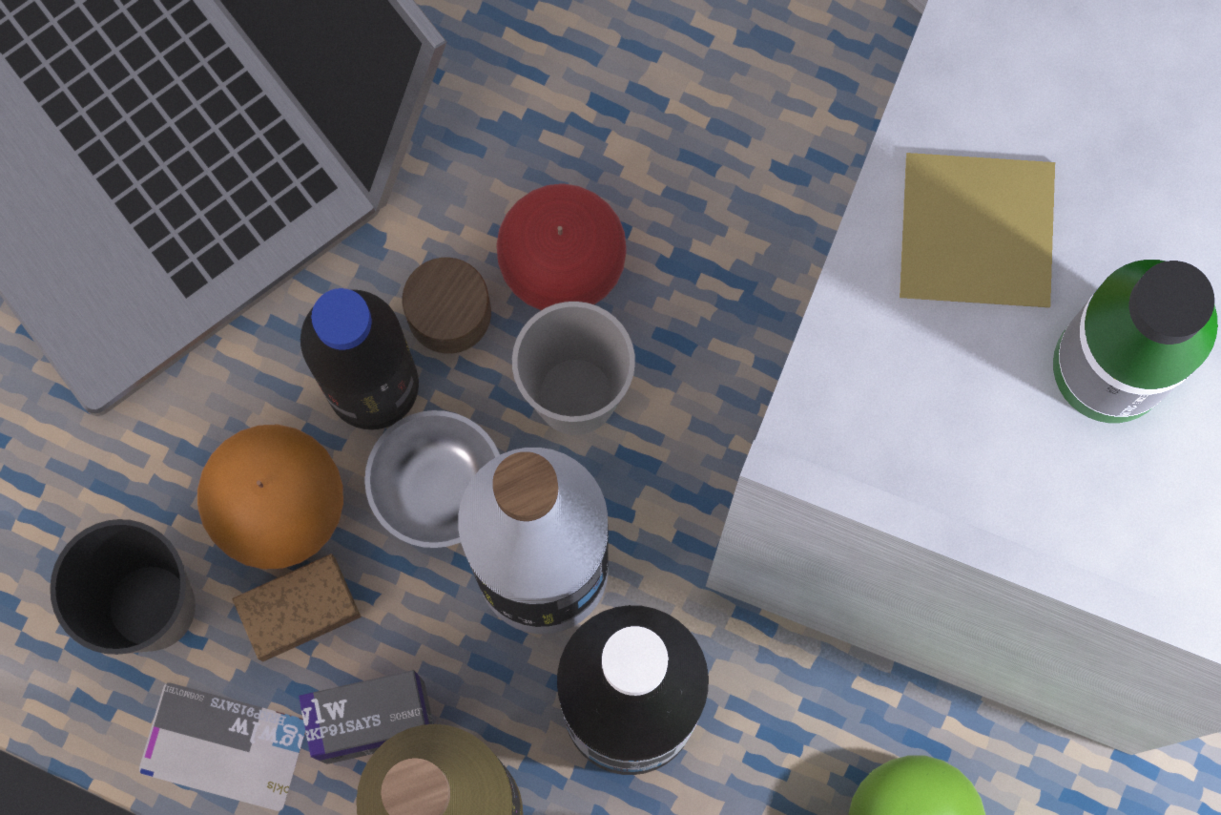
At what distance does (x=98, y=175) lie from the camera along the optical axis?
144.6cm

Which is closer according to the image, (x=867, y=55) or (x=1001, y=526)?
(x=1001, y=526)

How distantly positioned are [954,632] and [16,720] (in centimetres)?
54.8

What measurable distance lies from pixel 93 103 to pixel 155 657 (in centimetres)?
33.3

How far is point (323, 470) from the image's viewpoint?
136.3cm

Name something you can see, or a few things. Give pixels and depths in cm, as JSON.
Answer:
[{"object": "cylinder", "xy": [446, 304], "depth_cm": 140.7}, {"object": "bottle", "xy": [1136, 340], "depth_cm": 94.2}]

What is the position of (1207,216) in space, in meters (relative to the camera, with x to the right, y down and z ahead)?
(0.260, -0.083, 1.057)

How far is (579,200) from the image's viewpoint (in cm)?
139.0

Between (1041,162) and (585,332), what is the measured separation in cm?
38.9

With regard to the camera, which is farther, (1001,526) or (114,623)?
(114,623)

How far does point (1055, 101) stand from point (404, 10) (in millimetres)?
376

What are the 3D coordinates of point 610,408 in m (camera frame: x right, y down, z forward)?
(0.000, 0.001, 1.335)

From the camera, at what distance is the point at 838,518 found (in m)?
1.040

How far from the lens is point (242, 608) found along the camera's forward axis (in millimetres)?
1385

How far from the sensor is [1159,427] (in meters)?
1.038

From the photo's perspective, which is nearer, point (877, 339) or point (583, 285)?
point (877, 339)

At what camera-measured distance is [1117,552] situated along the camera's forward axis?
3.372 feet

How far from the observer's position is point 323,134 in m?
1.442
